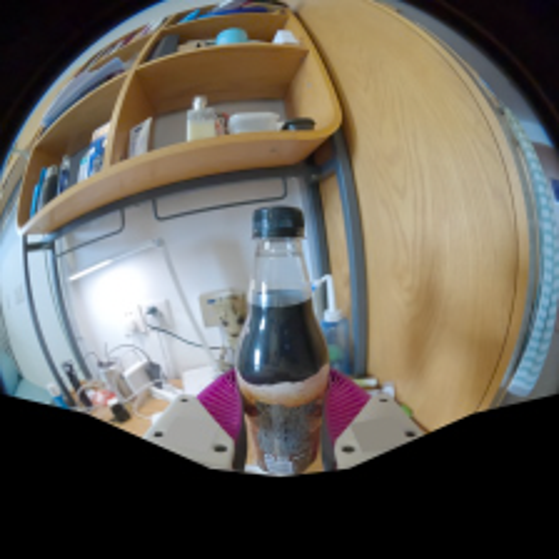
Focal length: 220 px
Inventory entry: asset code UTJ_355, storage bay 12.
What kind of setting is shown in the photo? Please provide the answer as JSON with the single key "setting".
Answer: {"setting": "indoor desk area with shelving"}
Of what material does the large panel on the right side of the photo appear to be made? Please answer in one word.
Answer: Wood
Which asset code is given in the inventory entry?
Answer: The asset code given in the inventory entry is UTJ_355.
please estimate depth for the surface at <285, 325>
(Unit: inches) Just the number.
Answer: 3.7
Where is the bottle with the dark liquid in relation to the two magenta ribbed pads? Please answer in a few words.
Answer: Between the two magenta pads
